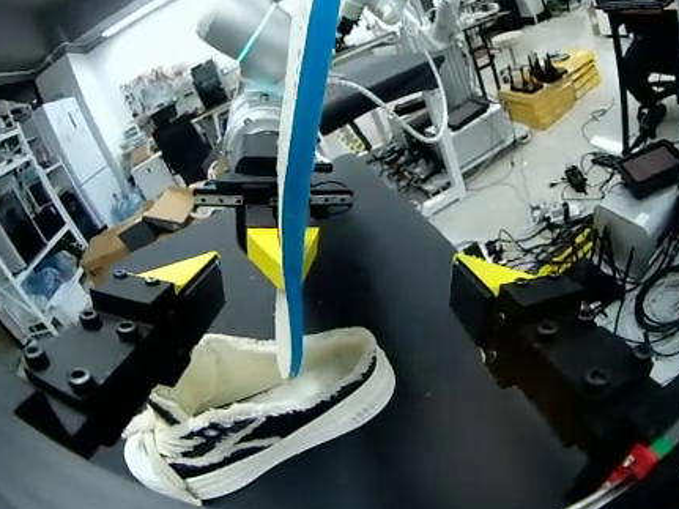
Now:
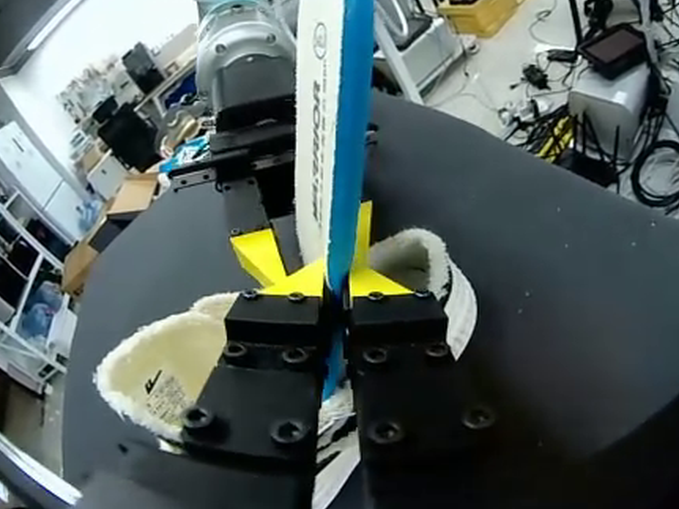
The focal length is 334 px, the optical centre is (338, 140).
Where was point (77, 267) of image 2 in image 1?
[101, 250]
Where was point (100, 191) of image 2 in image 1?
[140, 187]
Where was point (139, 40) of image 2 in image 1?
[211, 57]
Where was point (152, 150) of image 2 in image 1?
[199, 165]
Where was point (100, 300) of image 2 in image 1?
hidden
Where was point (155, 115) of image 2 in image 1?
[211, 132]
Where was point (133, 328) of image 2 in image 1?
hidden
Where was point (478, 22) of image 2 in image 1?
[534, 113]
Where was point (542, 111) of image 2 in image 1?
[573, 215]
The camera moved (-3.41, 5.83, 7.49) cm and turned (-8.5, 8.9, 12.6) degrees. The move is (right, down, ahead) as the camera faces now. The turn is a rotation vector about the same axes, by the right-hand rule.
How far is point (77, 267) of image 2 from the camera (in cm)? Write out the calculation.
In image 1: (101, 250)
Lens distortion: too large to triangulate
Depth by eye ≈ 122.9 cm
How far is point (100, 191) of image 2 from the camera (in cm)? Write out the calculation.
In image 1: (140, 187)
Lens distortion: too large to triangulate
Depth by eye ≈ 316.3 cm
